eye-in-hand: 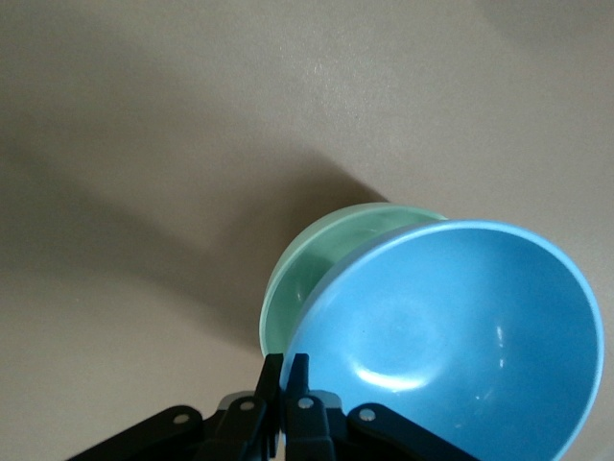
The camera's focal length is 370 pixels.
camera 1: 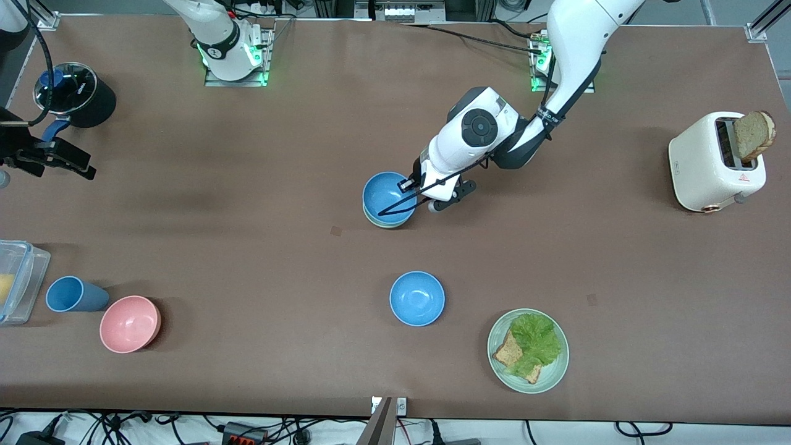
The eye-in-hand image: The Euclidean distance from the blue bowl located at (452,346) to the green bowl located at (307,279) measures 7.9 cm.
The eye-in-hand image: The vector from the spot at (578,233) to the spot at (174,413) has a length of 31.6 cm.
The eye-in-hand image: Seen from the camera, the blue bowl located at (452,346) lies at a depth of 17.6 cm.
